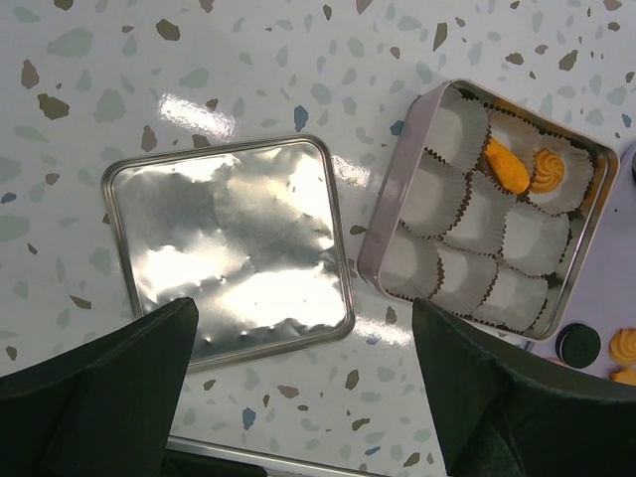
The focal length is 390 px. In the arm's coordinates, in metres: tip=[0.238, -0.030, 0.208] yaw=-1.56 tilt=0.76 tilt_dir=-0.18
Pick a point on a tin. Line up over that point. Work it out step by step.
Tin: pixel (402, 179)
Going straight down, the gripper lands at: (273, 247)
Error right in the picture ≈ 0.102 m
Error up in the picture ≈ 0.059 m
Picture right, in the arm's axes = (cos(yaw), sin(yaw)) = (cos(-1.56), sin(-1.56)) = (0.011, -1.000)
Picture up, in the arm's axes = (-sin(yaw), cos(yaw)) = (1.000, 0.011)
Move = error right × picture right + error up × picture up = 0.102 × (0.011, -1.000) + 0.059 × (1.000, 0.011) = (0.060, -0.101) m
New position = tip + move = (0.238, -0.030) + (0.060, -0.101) = (0.298, -0.131) m
Distance to move = √(0.060² + (-0.101)²) = 0.117 m
Lined up before the move (within 0.02 m)? 0.117 ≥ 0.02, so no
